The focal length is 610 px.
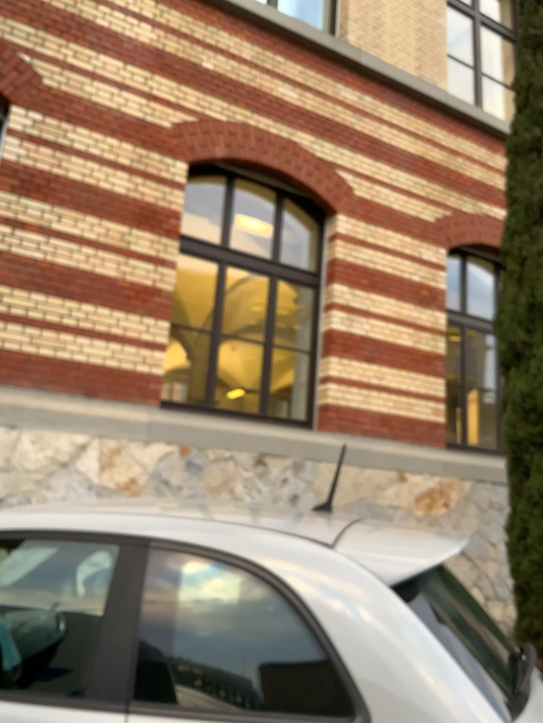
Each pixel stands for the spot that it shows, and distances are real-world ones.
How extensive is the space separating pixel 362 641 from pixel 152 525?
60cm

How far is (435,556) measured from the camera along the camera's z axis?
1.53 metres

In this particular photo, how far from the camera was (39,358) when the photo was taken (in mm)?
4762

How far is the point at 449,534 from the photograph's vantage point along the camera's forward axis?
1653 mm

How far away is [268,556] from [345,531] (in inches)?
9.1

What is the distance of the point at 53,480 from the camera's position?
4.55 meters

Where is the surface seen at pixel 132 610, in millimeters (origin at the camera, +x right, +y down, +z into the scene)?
(-334, 623, 1488)

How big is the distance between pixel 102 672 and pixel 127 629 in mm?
105

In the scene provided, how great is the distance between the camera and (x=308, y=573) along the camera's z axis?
146 cm

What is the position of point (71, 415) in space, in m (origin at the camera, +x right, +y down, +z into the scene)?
(-1.54, 0.48, 4.74)

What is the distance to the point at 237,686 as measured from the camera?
2.17 m

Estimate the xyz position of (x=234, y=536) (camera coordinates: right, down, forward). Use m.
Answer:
(-0.09, 0.47, 1.57)

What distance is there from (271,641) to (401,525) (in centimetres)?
78

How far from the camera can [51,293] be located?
4926mm

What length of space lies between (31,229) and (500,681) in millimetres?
4655

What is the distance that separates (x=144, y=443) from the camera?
4969mm

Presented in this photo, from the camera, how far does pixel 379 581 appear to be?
57.2 inches
